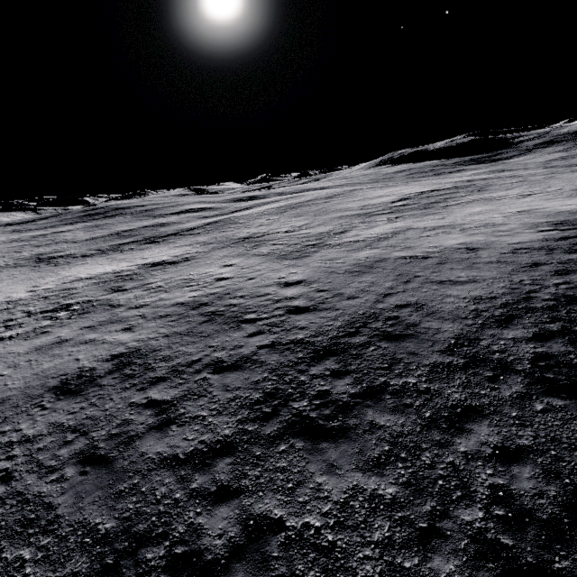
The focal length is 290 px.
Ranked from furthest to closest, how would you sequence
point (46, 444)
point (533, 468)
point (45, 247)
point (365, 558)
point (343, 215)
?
1. point (45, 247)
2. point (343, 215)
3. point (46, 444)
4. point (533, 468)
5. point (365, 558)

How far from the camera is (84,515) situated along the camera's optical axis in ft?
20.6

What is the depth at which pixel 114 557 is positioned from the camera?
18.1 ft

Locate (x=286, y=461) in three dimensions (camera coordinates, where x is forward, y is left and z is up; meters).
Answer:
(6.55, 0.05, -3.92)

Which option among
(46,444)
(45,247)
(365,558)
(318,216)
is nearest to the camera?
(365,558)

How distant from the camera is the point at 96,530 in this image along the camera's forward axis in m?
5.97

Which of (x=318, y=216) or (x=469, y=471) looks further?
(x=318, y=216)

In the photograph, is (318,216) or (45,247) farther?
(45,247)

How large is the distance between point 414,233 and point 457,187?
22083 millimetres

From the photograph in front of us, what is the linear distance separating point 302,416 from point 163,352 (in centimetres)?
678

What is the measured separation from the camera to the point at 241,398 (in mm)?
8500

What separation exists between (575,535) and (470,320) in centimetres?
578

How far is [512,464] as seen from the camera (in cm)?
559

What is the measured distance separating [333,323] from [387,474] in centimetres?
568

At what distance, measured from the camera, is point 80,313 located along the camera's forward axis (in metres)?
17.7

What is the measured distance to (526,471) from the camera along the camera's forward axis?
544cm

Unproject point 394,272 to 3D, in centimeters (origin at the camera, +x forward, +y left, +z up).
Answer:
(1368, -502, 75)

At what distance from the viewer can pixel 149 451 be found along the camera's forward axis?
7.41m

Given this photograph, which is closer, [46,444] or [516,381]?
[516,381]

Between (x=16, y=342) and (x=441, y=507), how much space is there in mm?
19773

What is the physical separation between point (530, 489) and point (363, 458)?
115 inches

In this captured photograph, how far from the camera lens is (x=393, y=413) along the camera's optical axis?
278 inches

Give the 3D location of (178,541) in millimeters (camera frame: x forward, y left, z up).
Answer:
(5559, 2128, -4872)
